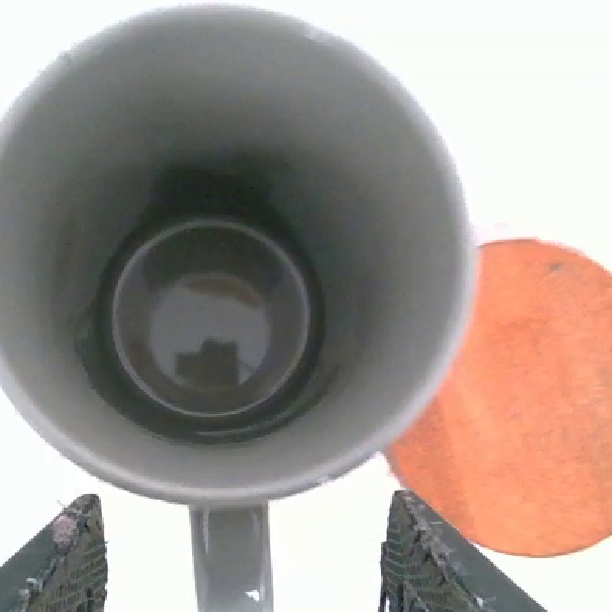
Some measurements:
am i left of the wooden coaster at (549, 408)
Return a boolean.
true
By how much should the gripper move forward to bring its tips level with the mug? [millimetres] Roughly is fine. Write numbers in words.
one hundred twenty-four millimetres
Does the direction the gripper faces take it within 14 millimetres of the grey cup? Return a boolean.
false
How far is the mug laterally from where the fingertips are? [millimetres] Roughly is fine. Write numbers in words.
left nine millimetres
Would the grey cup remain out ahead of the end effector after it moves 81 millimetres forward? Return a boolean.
true
